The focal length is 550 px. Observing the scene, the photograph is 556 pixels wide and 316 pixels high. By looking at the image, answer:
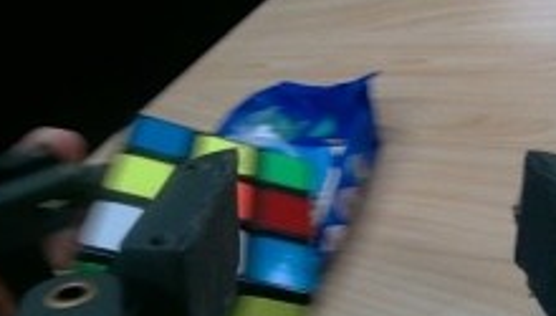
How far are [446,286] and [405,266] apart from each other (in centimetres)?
2.6

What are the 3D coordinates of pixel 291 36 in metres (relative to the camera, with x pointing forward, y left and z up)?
(0.563, -0.015, 0.124)

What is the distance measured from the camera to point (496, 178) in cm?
28.4

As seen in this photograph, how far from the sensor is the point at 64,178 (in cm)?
18.6

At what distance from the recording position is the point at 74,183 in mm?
186

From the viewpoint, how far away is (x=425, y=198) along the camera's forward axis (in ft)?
0.982

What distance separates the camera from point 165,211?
80mm

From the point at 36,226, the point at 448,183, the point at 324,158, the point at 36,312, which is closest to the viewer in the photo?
the point at 36,312

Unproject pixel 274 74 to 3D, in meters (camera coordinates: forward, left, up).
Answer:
(0.513, 0.003, 0.077)

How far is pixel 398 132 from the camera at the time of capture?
1.170 ft

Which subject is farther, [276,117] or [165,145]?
[276,117]

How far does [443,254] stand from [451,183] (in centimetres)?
5.0

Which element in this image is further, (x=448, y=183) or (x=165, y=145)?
(x=448, y=183)

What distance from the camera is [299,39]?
0.547m

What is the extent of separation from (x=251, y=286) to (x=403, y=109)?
264mm

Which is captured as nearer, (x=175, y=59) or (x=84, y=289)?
(x=84, y=289)

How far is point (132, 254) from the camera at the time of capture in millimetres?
70

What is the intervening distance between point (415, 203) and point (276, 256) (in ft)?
0.583

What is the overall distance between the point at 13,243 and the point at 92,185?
32mm

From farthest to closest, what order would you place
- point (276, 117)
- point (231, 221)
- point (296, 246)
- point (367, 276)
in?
point (276, 117) > point (367, 276) > point (296, 246) > point (231, 221)

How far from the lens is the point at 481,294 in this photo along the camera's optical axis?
0.238 m

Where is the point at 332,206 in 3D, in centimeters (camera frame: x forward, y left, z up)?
(29.2, -2.9, -2.6)

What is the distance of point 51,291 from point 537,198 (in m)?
0.076
